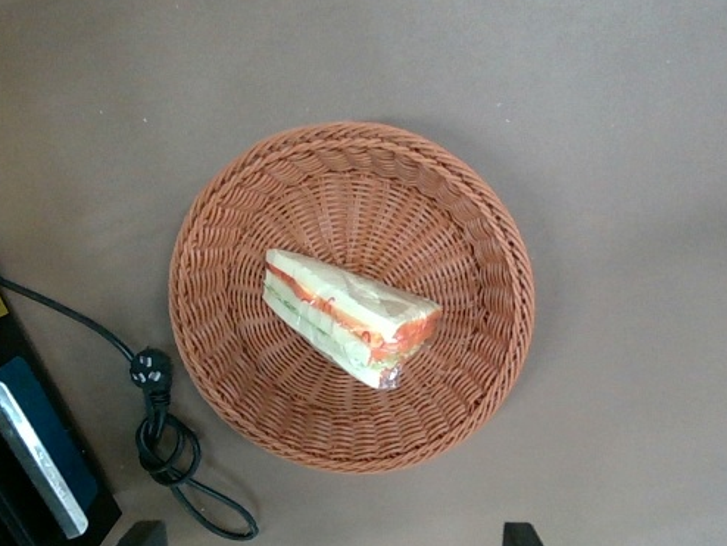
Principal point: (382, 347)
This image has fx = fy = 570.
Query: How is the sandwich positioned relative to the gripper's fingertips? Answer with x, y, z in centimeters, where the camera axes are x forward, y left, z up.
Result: (23.8, 1.1, 7.6)
